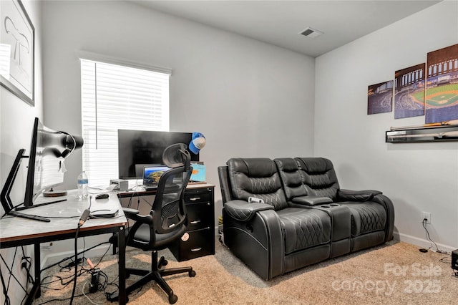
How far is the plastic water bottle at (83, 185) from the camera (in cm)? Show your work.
Edge pixels: (82, 170), (82, 199)
Real size ≈ 24.6 cm
Size in pixels = 199 − 170 = 29 px
Focal length ≈ 220 px
Distance = focal length × real size / size in pixels = 220 × 24.6 / 29 = 186.6 cm
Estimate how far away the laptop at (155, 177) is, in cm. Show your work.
Edge pixels: (143, 168), (169, 168)
Real size ≈ 25.9 cm
Size in pixels = 169 − 143 = 26 px
Distance = focal length × real size / size in pixels = 220 × 25.9 / 26 = 219.2 cm
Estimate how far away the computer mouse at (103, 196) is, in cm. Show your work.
Edge pixels: (95, 197), (109, 195)
Real size ≈ 11.5 cm
Size in pixels = √((109 − 95)² + (197 − 195)²) = 14 px
Distance = focal length × real size / size in pixels = 220 × 11.5 / 14 = 180.7 cm
